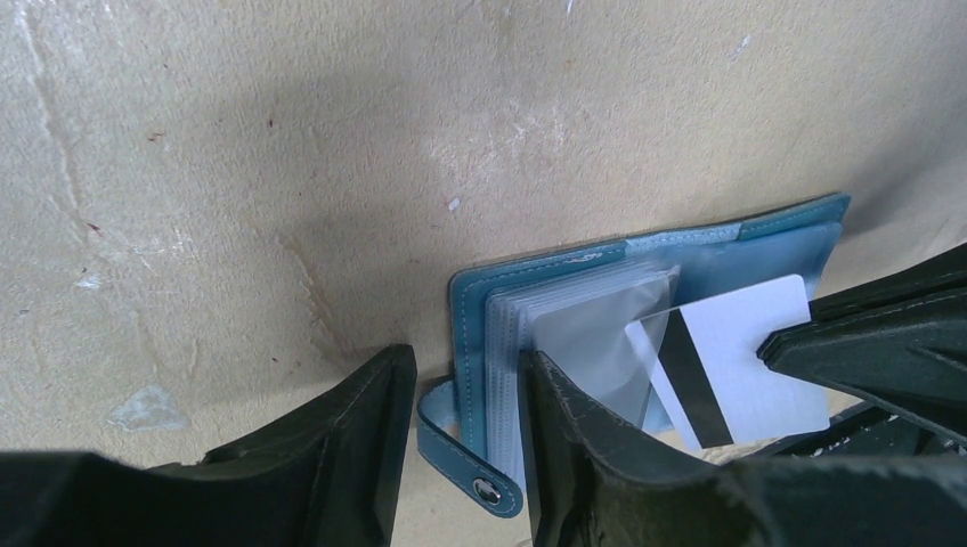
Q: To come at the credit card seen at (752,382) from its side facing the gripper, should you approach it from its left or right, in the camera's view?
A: left
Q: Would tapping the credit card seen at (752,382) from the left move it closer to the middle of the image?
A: no
